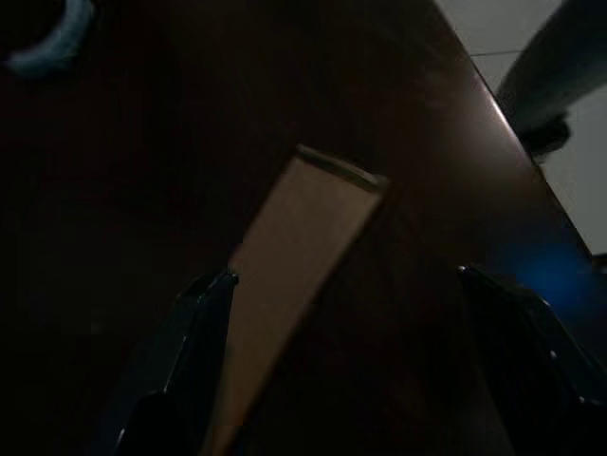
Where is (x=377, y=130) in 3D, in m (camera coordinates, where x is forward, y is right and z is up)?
(0.157, 0.029, 0.039)

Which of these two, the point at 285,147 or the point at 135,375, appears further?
the point at 285,147

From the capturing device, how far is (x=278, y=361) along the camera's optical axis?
136 millimetres

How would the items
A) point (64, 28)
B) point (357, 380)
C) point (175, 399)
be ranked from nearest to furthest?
point (175, 399), point (357, 380), point (64, 28)

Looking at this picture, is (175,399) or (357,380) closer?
(175,399)

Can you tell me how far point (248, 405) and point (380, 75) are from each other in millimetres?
141

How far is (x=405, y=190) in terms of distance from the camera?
0.15 metres

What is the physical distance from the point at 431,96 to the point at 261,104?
0.07 m

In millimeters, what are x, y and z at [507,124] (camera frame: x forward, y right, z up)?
(149, 78, 40)

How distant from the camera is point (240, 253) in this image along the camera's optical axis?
154 millimetres

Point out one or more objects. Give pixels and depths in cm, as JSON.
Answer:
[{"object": "strip", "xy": [293, 247], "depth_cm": 14.9}]

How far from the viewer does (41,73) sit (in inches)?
8.52

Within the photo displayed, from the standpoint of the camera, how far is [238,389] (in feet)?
0.45

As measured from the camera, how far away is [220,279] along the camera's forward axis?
0.323 ft

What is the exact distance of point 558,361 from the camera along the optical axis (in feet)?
0.22

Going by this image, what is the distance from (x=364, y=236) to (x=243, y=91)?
0.297ft

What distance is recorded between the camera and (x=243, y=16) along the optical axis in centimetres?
19.2

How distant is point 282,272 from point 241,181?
1.75 inches
